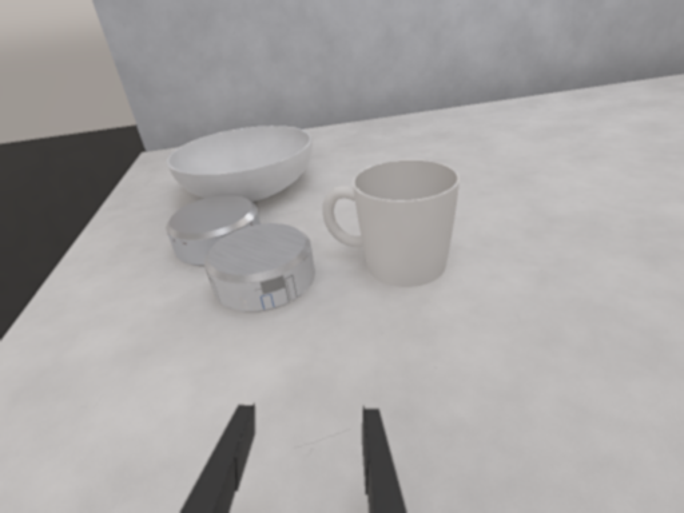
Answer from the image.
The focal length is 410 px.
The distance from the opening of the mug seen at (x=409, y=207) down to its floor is 69 millimetres.
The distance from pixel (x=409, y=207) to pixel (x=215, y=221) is 186 millimetres.
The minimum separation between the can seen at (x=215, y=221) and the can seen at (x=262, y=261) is 5 millimetres.
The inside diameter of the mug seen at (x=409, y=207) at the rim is 76 millimetres.
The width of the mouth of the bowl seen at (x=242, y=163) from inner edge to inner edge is 164 millimetres.
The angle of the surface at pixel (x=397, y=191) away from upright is 4 degrees.
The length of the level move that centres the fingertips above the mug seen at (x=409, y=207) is 198 millimetres.
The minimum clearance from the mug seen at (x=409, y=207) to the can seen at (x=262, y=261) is 18 millimetres.
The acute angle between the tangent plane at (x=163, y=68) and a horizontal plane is 90 degrees.
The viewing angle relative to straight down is 57 degrees.
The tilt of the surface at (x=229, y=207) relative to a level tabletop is 0 degrees.
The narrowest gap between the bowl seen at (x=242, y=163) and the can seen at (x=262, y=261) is 82 millimetres.
